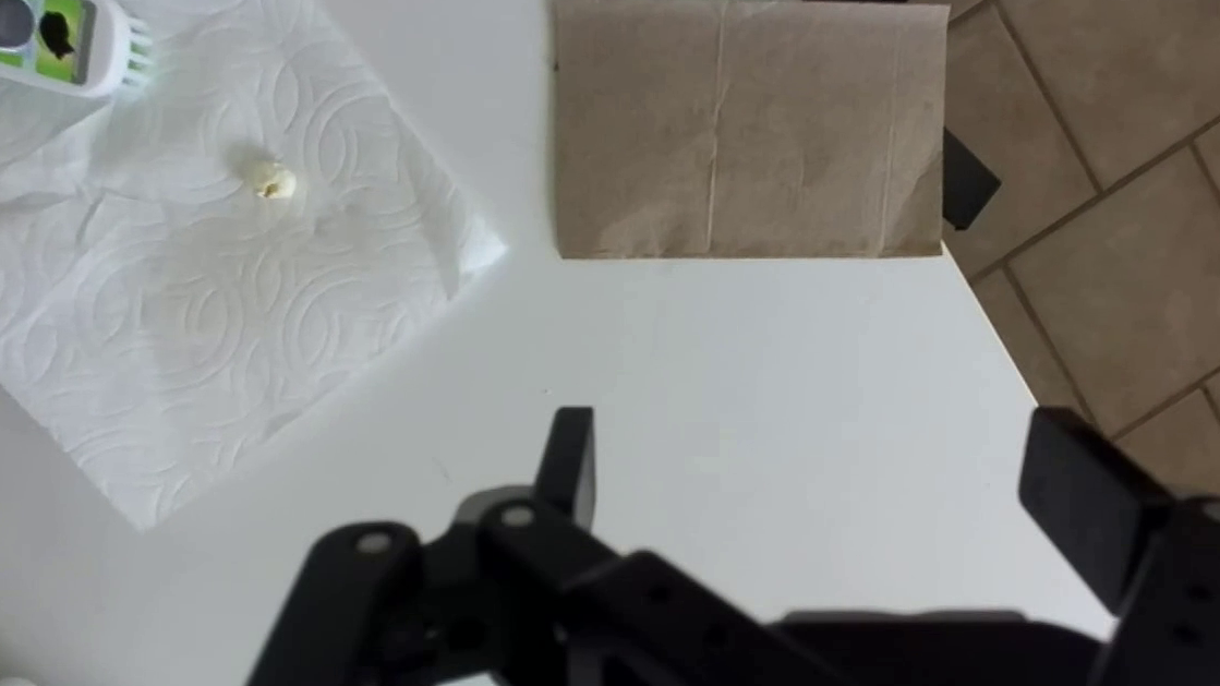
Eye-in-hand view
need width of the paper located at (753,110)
about 10.4 centimetres
